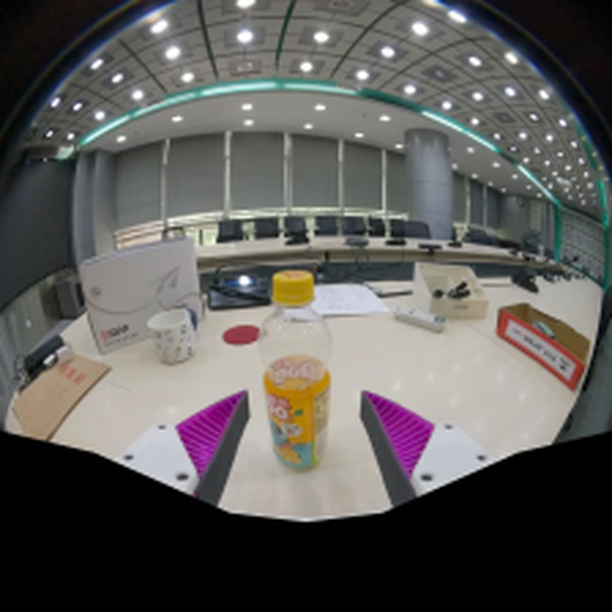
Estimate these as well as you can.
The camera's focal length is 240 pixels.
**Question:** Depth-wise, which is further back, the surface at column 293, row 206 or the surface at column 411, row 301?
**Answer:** The surface at column 293, row 206.

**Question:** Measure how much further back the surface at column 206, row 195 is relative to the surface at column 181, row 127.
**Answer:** 1.28 metres.

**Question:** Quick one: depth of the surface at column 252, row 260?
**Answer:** 1.78 metres.

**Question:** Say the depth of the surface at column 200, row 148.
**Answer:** 3.91 metres.

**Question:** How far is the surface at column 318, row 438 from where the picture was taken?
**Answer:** 0.21 metres.

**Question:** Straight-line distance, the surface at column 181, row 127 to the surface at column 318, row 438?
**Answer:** 5.16 metres.

